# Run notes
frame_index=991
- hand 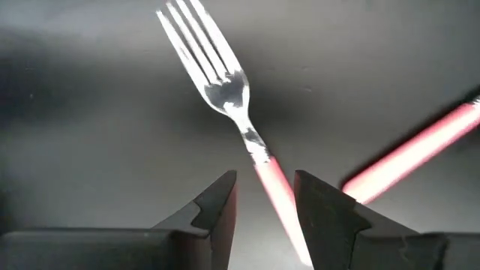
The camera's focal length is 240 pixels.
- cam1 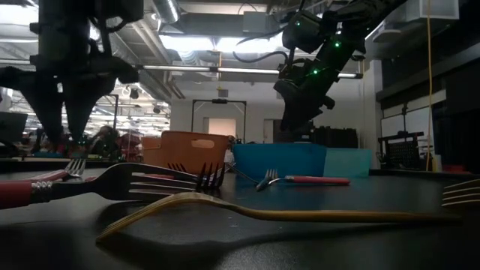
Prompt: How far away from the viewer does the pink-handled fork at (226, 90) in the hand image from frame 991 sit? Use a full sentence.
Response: The scene depth at the pink-handled fork at (226, 90) in the hand image from frame 991 is 0.149 m.

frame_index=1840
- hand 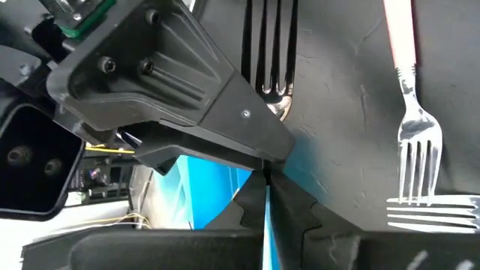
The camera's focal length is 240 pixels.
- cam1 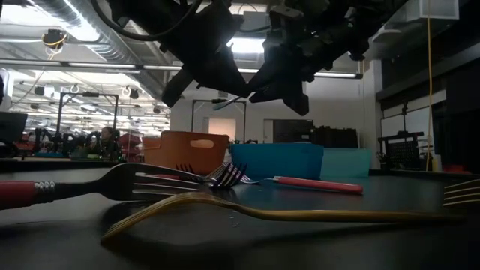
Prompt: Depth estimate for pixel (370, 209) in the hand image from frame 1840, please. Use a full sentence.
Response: The camera's distance to pixel (370, 209) in the hand image from frame 1840 comes out to 0.201 m.

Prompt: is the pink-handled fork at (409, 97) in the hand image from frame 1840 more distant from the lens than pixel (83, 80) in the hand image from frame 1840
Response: Yes

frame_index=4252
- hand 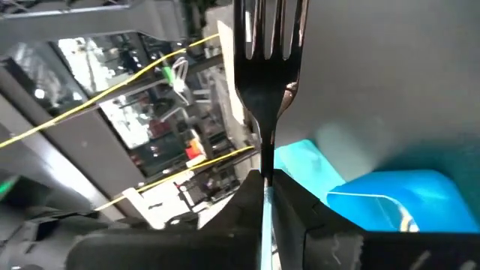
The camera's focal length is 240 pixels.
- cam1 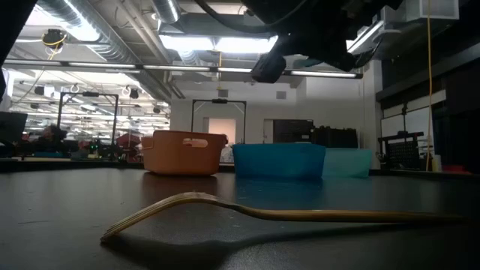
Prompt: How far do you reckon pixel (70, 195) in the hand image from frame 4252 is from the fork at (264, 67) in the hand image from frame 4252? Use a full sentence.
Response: In the real scene, pixel (70, 195) in the hand image from frame 4252 and the fork at (264, 67) in the hand image from frame 4252 are separated by 4.041 m, point to point.

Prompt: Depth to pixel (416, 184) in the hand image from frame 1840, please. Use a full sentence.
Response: From the look of it, pixel (416, 184) in the hand image from frame 1840 is 0.174 m from the camera.

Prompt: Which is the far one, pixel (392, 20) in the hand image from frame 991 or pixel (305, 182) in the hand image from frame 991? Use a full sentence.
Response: Of pixel (392, 20) in the hand image from frame 991 and pixel (305, 182) in the hand image from frame 991, the more remote from the camera is pixel (392, 20) in the hand image from frame 991.

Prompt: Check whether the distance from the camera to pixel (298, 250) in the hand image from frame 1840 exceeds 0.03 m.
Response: Yes

